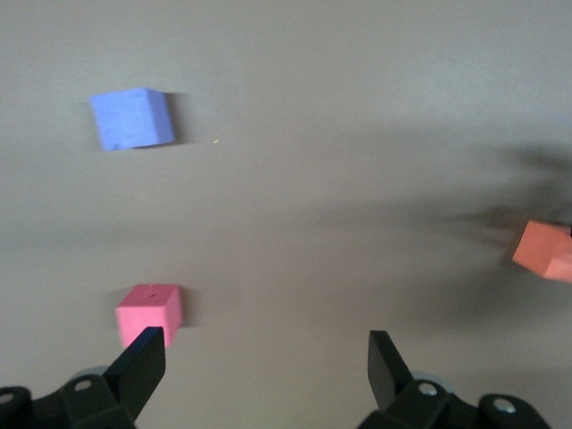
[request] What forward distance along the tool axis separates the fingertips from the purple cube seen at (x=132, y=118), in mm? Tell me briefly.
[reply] Around 216 mm to go.
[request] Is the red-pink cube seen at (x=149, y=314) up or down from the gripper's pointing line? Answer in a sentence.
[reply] For pointing at the red-pink cube seen at (x=149, y=314), the required vertical shift in gripper coordinates is down.
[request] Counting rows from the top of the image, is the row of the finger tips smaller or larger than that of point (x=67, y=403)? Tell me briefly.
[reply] The row number is smaller for the finger tips.
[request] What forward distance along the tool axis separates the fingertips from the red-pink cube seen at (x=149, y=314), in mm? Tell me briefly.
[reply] Around 261 mm to go.
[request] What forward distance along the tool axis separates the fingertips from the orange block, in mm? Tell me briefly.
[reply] Around 276 mm to go.
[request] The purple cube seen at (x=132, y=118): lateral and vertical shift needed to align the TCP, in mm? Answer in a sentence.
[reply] 156 mm to the left and 150 mm up should do it.
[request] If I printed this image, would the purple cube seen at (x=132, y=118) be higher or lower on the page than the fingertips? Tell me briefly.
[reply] In the image, the purple cube seen at (x=132, y=118) appears higher than the fingertips.
